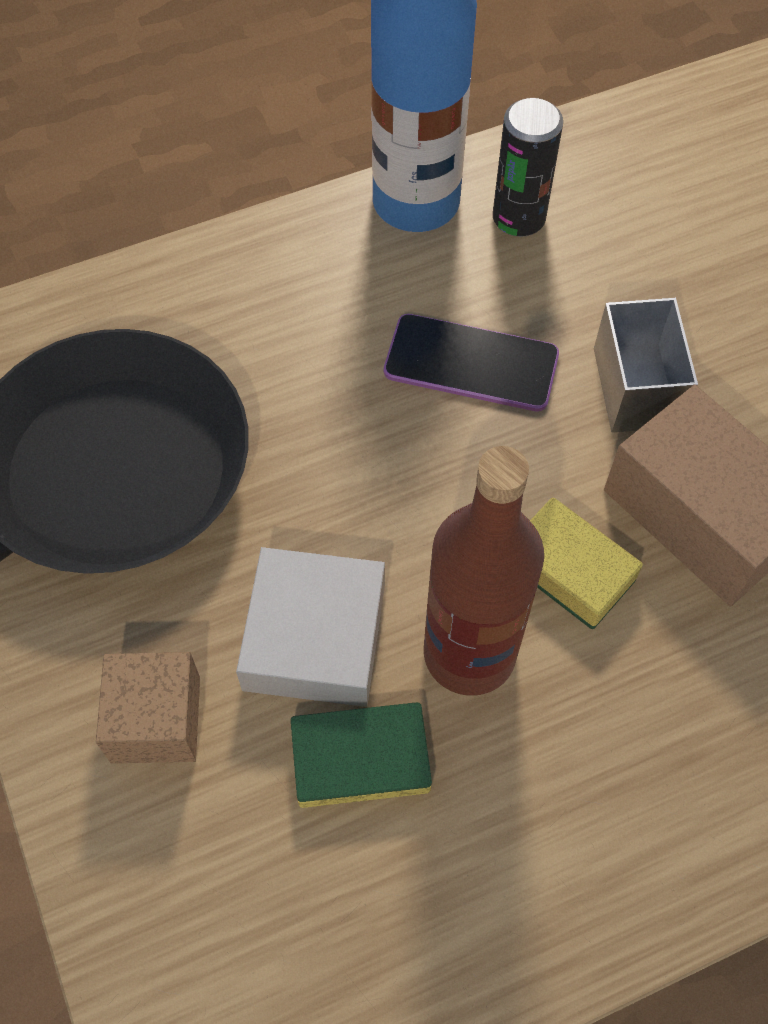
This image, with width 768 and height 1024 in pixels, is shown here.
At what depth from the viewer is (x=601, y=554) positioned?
98.3 centimetres

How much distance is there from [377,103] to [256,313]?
220 mm

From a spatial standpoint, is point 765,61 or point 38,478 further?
point 765,61

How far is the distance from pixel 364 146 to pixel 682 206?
53.53 inches

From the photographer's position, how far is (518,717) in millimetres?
953

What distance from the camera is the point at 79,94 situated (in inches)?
98.66

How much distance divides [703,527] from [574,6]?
2.025m

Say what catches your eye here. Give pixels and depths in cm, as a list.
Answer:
- box (148, 708): 89.6 cm

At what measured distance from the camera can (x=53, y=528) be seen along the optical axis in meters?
1.025

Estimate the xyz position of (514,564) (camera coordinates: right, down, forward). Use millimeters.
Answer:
(85, 34, 780)

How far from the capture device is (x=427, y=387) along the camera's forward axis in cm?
109.5

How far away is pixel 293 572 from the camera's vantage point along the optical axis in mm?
961

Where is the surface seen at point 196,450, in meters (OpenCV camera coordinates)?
(-0.166, -0.054, 1.062)

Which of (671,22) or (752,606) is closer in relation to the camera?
(752,606)

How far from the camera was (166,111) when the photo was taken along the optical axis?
2.484 meters

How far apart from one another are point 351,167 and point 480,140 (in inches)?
48.30

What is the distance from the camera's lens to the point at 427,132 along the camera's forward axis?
1066 millimetres

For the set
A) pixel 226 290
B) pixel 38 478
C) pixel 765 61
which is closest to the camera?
pixel 38 478
